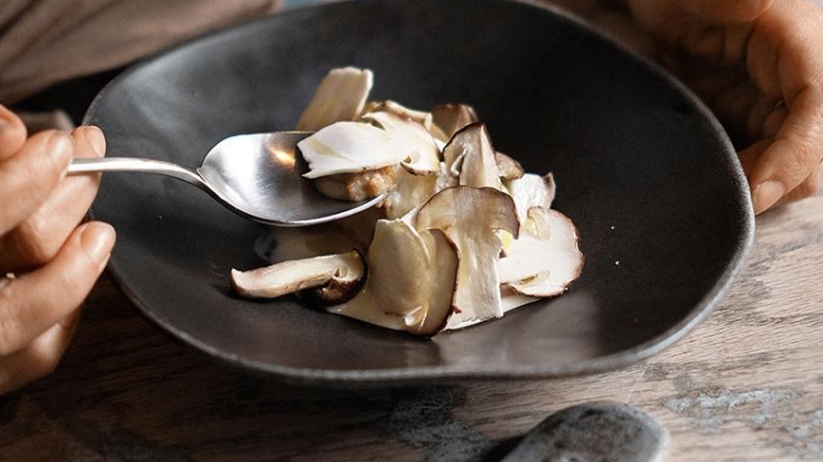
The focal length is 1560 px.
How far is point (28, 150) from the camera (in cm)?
48.6
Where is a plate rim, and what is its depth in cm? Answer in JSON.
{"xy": [468, 369], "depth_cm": 48.1}
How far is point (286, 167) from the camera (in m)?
0.593
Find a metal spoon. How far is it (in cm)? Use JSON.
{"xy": [220, 173], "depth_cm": 58.4}
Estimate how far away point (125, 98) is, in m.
0.614
